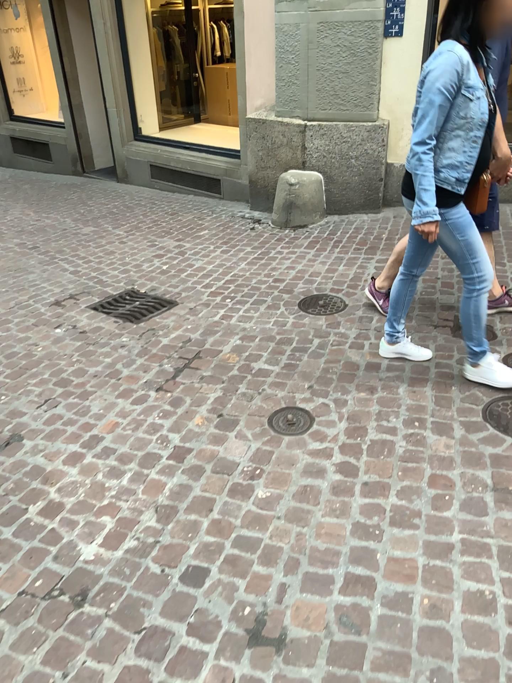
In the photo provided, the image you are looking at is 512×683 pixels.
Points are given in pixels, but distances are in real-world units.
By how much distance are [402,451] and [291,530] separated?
59 cm

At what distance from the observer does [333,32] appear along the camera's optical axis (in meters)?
4.24

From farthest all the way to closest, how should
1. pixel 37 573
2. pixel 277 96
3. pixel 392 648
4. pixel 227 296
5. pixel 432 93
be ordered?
pixel 277 96 > pixel 227 296 > pixel 432 93 > pixel 37 573 > pixel 392 648

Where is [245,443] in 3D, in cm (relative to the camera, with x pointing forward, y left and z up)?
(236, 4, -45)

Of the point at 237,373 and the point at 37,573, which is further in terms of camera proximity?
the point at 237,373

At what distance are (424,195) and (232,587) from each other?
1.55m

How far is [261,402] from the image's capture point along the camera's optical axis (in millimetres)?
2605

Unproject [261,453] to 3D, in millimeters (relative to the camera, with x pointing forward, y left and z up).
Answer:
(2289, -26, -481)

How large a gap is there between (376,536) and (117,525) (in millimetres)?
892

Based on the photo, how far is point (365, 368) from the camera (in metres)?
2.77

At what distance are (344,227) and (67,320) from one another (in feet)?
7.58

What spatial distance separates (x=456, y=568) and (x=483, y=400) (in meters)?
0.93

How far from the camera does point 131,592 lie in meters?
1.74

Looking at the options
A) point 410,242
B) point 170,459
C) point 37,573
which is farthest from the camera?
point 410,242

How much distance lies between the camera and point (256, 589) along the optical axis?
172 centimetres

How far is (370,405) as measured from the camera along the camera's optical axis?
2.50 meters

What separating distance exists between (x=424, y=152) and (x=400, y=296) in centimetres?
79

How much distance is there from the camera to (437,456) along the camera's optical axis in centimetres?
217

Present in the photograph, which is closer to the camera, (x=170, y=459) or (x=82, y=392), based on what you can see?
(x=170, y=459)

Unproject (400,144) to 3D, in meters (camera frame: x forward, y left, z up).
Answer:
(4.68, -1.19, 1.56)

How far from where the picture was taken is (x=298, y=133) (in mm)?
4734

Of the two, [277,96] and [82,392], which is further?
[277,96]

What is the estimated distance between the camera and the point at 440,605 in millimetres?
1618
